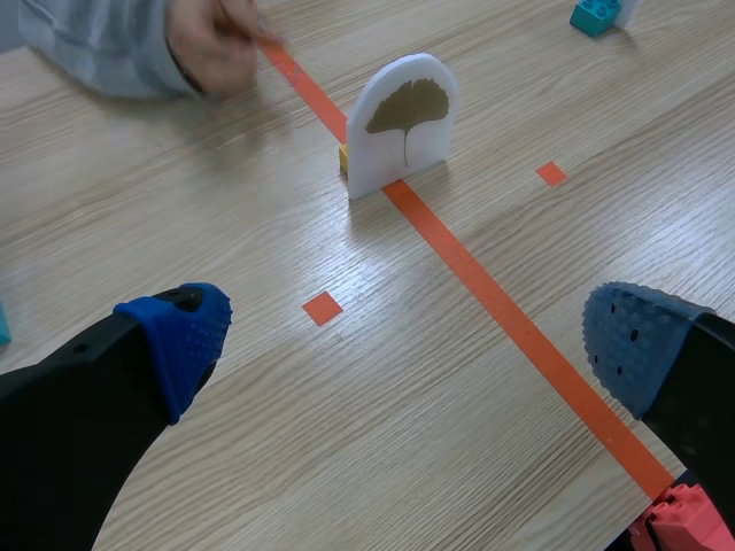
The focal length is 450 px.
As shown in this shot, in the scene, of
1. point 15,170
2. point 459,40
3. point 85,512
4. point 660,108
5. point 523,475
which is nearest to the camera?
point 85,512

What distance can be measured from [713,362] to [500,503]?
211 millimetres

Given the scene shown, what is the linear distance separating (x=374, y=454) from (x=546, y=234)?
0.643 ft

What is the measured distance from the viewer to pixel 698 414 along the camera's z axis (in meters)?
0.078

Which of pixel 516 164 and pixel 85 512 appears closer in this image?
pixel 85 512

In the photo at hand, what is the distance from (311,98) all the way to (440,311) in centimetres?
21.9

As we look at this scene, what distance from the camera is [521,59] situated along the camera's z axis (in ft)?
1.341

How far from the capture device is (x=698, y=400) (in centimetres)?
7.8

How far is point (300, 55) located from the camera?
16.07 inches

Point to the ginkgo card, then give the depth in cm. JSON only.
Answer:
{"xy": [402, 121], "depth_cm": 30.4}

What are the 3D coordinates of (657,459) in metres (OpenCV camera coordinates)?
(0.169, 0.104, 0.263)

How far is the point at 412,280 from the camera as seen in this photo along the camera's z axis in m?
0.313

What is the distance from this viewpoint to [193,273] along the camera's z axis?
0.314m

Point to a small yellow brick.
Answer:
(343, 158)

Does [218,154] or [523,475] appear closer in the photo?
[523,475]

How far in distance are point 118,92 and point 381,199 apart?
0.798ft

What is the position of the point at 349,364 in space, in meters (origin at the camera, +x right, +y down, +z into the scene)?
(-0.014, 0.051, 0.287)

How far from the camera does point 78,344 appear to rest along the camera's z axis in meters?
0.076

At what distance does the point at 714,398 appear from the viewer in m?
0.076
